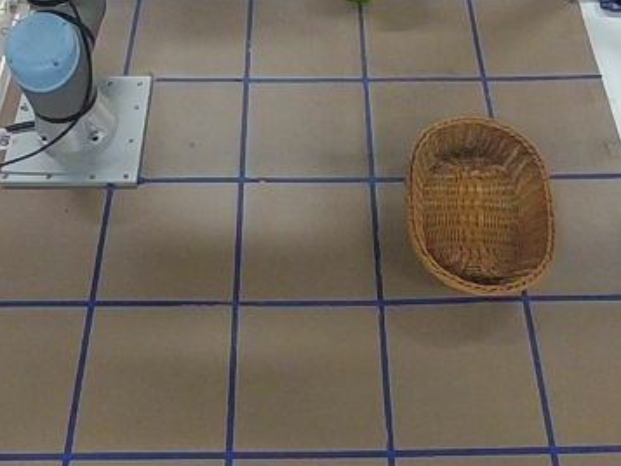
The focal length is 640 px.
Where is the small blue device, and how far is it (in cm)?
(611, 0), 149.1 cm
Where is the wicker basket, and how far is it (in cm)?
(480, 200), 113.6 cm
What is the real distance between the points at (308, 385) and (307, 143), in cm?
46.0
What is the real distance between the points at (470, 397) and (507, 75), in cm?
66.2
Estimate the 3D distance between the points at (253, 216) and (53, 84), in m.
0.40
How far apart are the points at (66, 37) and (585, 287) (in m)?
0.94
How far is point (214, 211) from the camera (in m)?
1.15
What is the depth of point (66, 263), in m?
1.10
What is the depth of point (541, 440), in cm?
95.4
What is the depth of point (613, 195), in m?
1.16
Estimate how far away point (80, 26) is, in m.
1.09
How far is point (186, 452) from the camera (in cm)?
94.9
